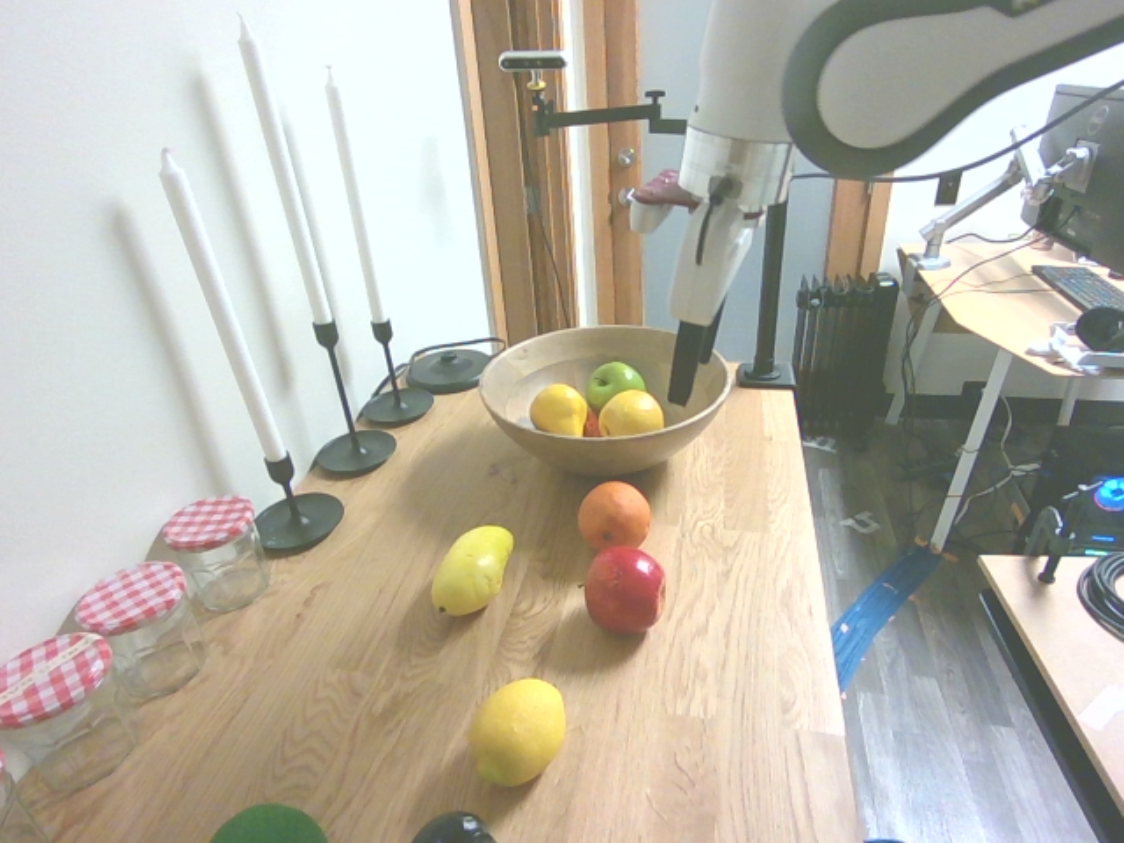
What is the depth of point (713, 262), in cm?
50.2
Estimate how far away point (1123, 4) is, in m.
0.35
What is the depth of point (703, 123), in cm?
51.8
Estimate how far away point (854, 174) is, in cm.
43.1
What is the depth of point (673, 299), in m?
0.52
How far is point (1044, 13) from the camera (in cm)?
35.7
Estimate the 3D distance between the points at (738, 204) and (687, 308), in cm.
9.0
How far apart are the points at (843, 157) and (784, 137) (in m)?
0.10
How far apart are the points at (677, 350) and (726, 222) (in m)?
0.12
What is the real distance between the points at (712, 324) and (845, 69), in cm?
30.0
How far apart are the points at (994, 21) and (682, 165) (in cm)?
22.9
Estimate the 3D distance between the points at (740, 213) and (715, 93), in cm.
8.6
